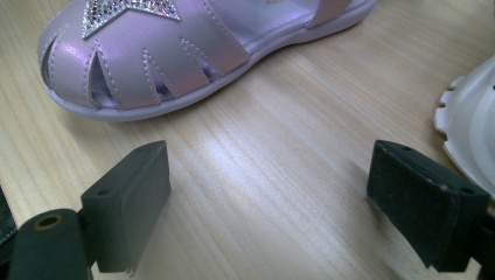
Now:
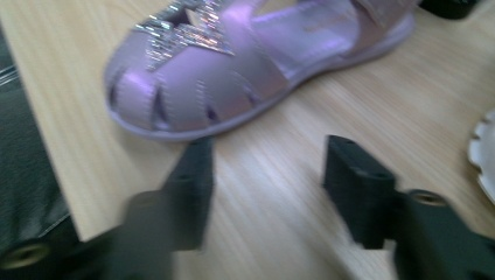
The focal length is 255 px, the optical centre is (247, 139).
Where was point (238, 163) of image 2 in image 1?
[197, 143]
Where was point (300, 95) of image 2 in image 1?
[264, 70]
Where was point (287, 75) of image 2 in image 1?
[247, 47]
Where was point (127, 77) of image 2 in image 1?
[58, 46]
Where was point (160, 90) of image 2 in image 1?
[99, 61]
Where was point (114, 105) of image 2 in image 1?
[49, 81]
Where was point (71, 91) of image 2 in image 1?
[12, 75]
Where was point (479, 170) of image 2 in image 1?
[445, 137]
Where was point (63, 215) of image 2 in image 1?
hidden
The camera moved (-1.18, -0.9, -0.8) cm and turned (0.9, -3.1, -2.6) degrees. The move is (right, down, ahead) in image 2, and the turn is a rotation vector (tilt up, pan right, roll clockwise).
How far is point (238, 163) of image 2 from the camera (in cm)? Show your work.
Match in image 1: (197, 143)
Lens distortion: small
Corrected for the turn = (197, 143) rotated by (-0.9, 3.1, 2.6) degrees = (211, 145)
Disparity in x = 211 - 238 = -27 px
Pixels from centre = 211 - 247 = -36 px
Depth = (focal length · move right - pixels from centre · move ahead) / disparity = (255 · (-1.18) - (-36) · (-0.8)) / (-27) = (-300.9 - 28.8) / (-27) = -329.7 / (-27) = 12.2 cm
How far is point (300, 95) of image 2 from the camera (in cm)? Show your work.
Match in image 1: (264, 70)
Lens distortion: small
Corrected for the turn = (264, 70) rotated by (-0.9, 3.1, 2.6) degrees = (281, 75)
Disparity in y = 75 - 95 = -20 px
Pixels from centre = 75 - 139 = -64 px
Depth = (focal length · move down - pixels from centre · move ahead) / disparity = (255 · (-0.9) - (-64) · (-0.8)) / (-20) = (-229.5 - 51.2) / (-20) = -280.7 / (-20) = 14.0 cm
